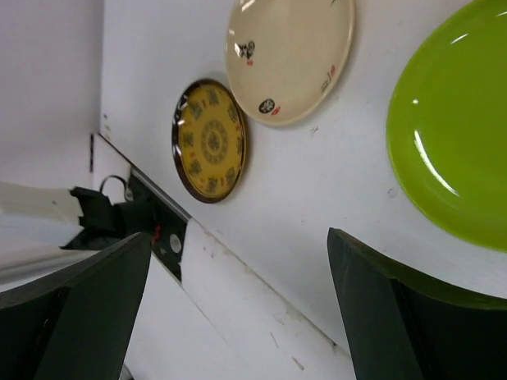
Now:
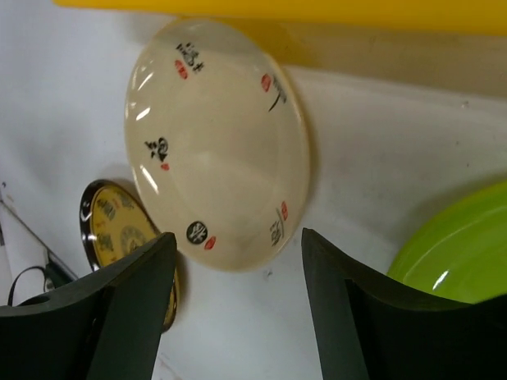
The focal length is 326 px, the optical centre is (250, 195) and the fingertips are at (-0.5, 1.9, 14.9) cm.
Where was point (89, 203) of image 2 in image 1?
[183, 104]
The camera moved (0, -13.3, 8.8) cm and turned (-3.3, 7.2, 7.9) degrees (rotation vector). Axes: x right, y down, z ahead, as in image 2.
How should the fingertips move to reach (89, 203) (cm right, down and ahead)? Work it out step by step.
Match in image 1: (183, 104)
Lens distortion: small
Without the rotation = (183, 104) rotated by (3.3, -7.2, -7.9) degrees = (123, 93)
Disparity in y = 93 − 203 = -110 px
Pixels from centre = 93 − 195 = -102 px
Depth = (focal length × move down − pixels from centre × move ahead) / disparity = (326 × (-13.3) − (-102) × 8.8) / (-110) = (-4335.8 − (-897.6)) / (-110) = -3438.2 / (-110) = 31.3 cm
Right of the camera ≈ -15.6 cm
Down from the camera ≈ 0.7 cm
From the fingertips = (right, down, depth) − fingertips = (-15.6, 0.7, 31.3) − (-0.5, 1.9, 14.9) = (-15.1, -1.2, 16.4) cm
Between the fingers? no
